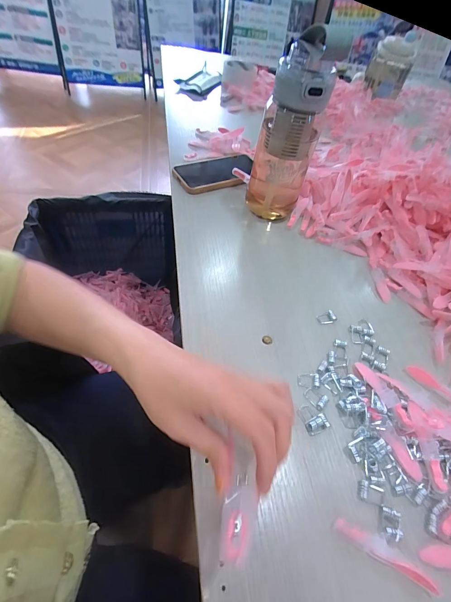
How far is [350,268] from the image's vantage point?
430 mm

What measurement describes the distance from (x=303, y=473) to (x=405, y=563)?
9.0 cm

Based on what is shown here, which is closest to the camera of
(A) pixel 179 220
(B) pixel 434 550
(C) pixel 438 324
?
(B) pixel 434 550

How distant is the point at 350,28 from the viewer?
0.834 metres

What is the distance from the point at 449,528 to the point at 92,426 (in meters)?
0.421

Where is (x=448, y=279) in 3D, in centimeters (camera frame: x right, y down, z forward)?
(28.8, -2.8, 39.0)

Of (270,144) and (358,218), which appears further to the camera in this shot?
(358,218)

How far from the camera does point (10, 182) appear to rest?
1611mm

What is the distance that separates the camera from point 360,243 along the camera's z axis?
447mm

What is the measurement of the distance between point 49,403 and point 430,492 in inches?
18.88

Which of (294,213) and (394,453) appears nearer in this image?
(394,453)

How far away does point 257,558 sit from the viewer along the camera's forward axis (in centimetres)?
22.6

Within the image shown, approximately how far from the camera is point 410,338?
0.364m

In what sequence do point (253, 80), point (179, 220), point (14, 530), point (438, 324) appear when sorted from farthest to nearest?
1. point (253, 80)
2. point (179, 220)
3. point (438, 324)
4. point (14, 530)

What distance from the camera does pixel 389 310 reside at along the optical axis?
1.286 ft

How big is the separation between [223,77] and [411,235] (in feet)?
2.241

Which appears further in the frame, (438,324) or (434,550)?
(438,324)

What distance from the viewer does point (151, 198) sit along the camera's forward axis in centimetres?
102.8

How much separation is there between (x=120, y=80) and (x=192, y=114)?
6.476ft

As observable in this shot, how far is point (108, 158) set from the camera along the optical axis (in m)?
1.815

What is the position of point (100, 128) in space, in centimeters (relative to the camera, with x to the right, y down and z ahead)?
(-80.3, -110.2, 193.1)

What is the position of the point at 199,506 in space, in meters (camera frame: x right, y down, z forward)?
(-0.021, 0.166, 0.243)

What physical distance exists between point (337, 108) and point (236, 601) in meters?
0.825
